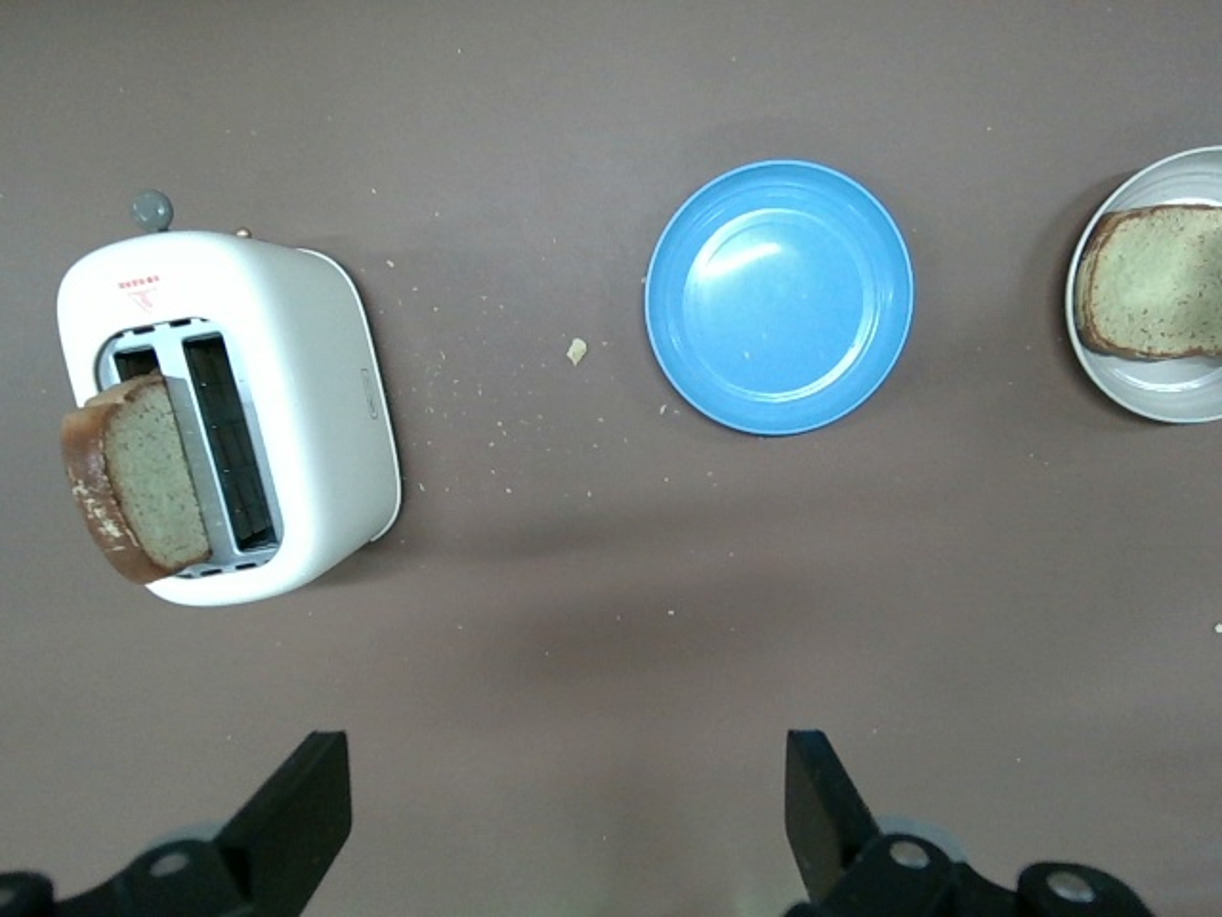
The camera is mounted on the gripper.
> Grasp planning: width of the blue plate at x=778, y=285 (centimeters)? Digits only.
19.8
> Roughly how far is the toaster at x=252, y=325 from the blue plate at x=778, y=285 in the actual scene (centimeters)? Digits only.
36.3
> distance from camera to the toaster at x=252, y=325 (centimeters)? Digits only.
42.1
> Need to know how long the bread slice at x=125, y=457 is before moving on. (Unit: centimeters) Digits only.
10.3
